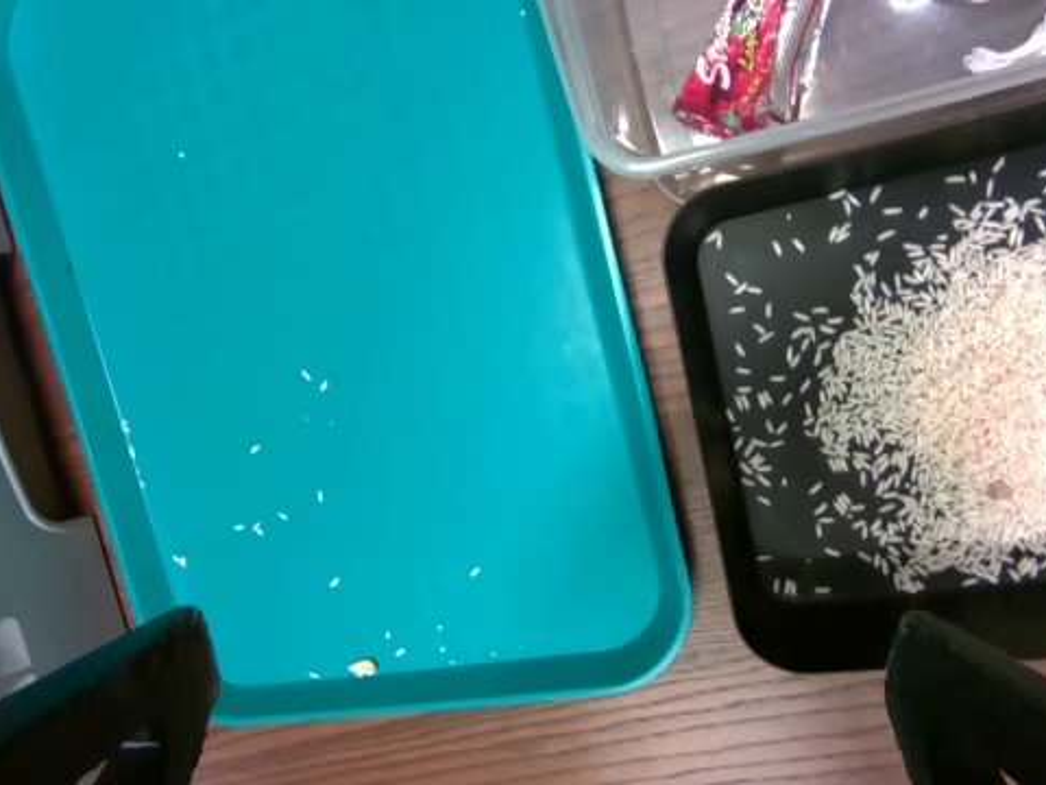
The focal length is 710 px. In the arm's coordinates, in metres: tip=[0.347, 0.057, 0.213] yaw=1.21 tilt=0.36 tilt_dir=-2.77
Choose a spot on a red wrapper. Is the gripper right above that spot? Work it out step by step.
Red wrapper: pixel (724, 107)
Where the gripper would land: (671, 392)
Gap right in the picture ~ 0.017 m
Gap up in the picture ~ 0.110 m
Picture right, in the arm's axes = (cos(yaw), sin(yaw)) = (cos(1.21), sin(1.21)) = (0.353, 0.936)
Picture up, in the arm's axes = (-sin(yaw), cos(yaw)) = (-0.936, 0.353)
Move = gap right * picture right + gap up * picture up = 0.017 * (0.353, 0.936) + 0.110 * (-0.936, 0.353) = (-0.097, 0.055) m
New position = tip + move = (0.347, 0.057) + (-0.097, 0.055) = (0.250, 0.112) m
Distance to move = sqrt((-0.097)**2 + 0.055**2) = 0.112 m
Lined up (within 0.02 m)? 0.112 >= 0.02, so no
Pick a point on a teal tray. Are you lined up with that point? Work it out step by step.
Teal tray: pixel (299, 177)
Where the gripper would land: (671, 392)
Gap right in the picture ~ -0.177 m
Gap up in the picture ~ 0.092 m
Picture right, in the arm's axes = (cos(yaw), sin(yaw)) = (cos(1.21), sin(1.21)) = (0.353, 0.936)
Picture up, in the arm's axes = (-sin(yaw), cos(yaw)) = (-0.936, 0.353)
Move = gap right * picture right + gap up * picture up = -0.177 * (0.353, 0.936) + 0.092 * (-0.936, 0.353) = (-0.149, -0.133) m
New position = tip + move = (0.347, 0.057) + (-0.149, -0.133) = (0.198, -0.076) m
Distance to move = sqrt((-0.149)**2 + (-0.133)**2) = 0.200 m
Lined up (within 0.02 m)? 0.200 >= 0.02, so no
